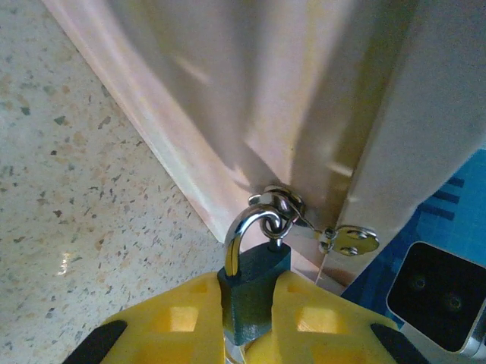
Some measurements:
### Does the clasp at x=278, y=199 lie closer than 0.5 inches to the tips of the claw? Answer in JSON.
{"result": false}

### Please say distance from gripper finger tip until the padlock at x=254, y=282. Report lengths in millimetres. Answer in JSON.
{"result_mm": 10}

